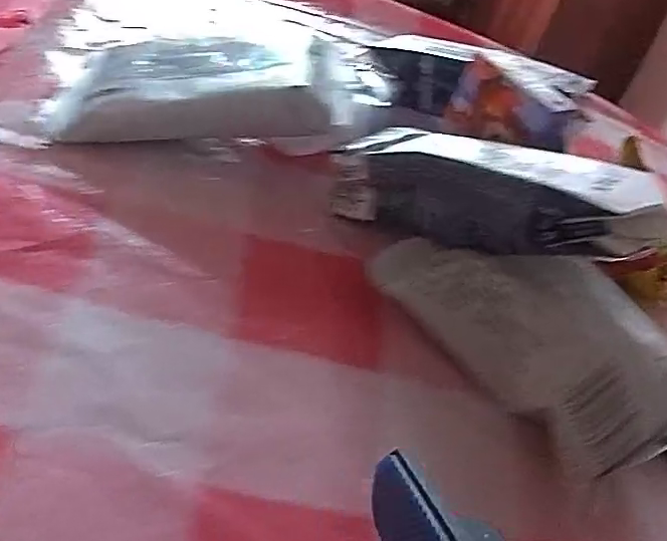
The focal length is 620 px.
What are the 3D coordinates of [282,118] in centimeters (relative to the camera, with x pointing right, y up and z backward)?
(-2.0, 6.4, -25.5)

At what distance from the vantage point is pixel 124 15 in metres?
0.359

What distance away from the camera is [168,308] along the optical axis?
0.208 m

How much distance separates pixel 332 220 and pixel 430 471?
0.394ft

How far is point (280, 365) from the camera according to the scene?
20.8cm

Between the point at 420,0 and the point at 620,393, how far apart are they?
2573 millimetres

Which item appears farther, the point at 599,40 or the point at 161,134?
the point at 599,40

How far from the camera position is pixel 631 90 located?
156.6 cm

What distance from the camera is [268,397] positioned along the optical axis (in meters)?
0.197

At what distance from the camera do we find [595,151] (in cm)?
44.5

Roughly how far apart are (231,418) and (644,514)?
178 millimetres

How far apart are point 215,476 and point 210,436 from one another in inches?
0.53

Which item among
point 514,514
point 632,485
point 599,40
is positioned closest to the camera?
point 514,514

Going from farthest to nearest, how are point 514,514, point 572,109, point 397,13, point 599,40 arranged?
point 599,40 → point 397,13 → point 572,109 → point 514,514

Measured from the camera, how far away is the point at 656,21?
1.458m

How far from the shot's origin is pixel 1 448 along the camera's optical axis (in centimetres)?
15.1

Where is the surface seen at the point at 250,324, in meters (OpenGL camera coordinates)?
(-0.029, -0.019, -0.216)

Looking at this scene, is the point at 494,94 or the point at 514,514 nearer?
the point at 514,514

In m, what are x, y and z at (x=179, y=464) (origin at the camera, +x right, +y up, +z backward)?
(-0.043, -0.057, -0.170)

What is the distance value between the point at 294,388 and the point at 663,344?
0.469ft

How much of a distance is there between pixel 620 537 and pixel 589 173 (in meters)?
0.138

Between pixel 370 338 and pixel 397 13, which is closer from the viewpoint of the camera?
pixel 370 338

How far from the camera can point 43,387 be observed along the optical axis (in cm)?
16.9
